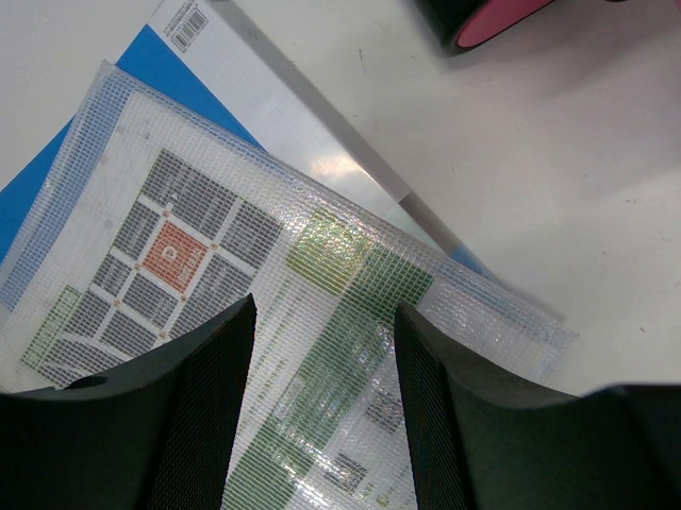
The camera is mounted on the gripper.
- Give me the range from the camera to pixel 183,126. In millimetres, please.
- Roughly 250 millimetres.
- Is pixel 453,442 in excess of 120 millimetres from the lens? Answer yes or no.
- no
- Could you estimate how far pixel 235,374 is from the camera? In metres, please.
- Close to 0.126 metres.
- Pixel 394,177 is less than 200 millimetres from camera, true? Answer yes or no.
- no
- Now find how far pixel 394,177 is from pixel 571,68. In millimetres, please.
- It comes to 125 millimetres.
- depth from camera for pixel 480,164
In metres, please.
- Estimated at 0.251 metres.
